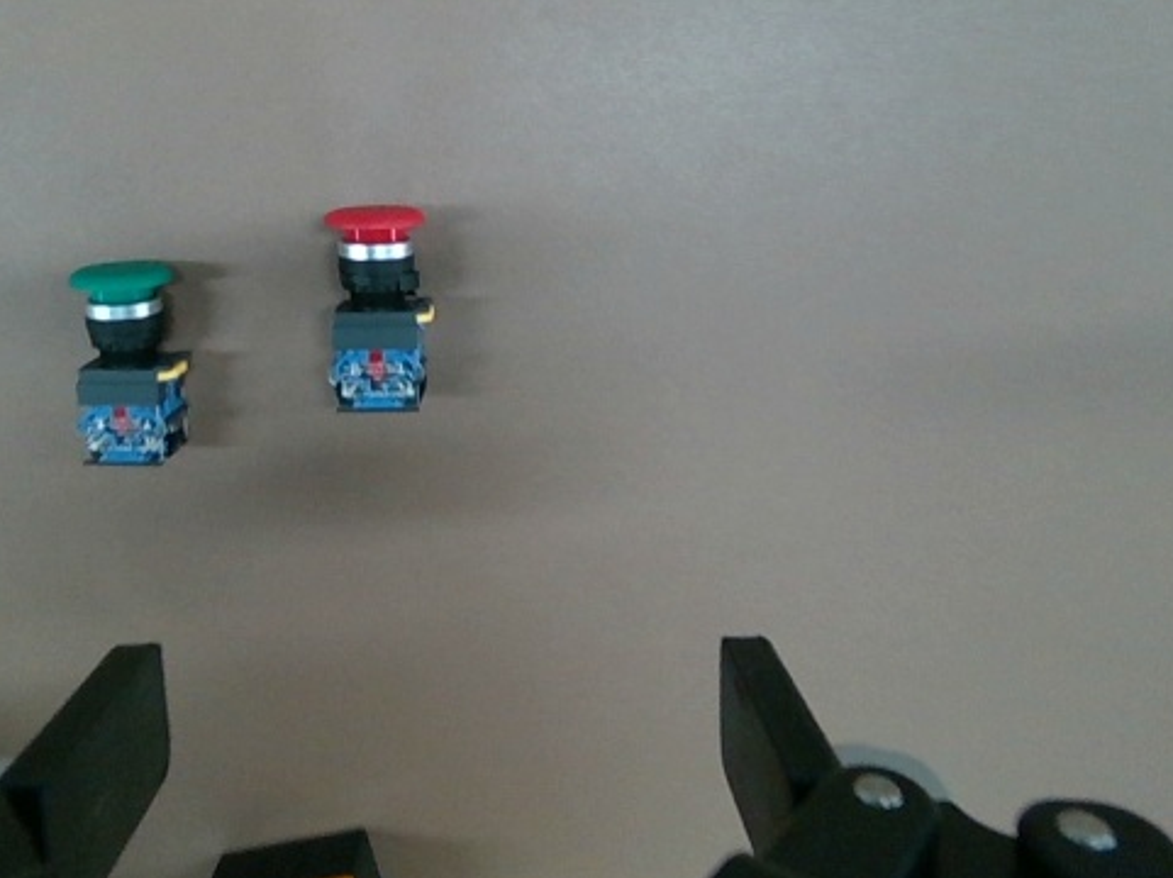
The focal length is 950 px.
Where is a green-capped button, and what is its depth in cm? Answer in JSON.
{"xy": [118, 284], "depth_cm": 35.7}
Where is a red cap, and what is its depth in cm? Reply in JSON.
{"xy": [367, 223], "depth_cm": 35.2}
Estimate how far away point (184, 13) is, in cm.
37.1
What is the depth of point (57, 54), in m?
0.375
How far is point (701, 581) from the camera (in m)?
0.403
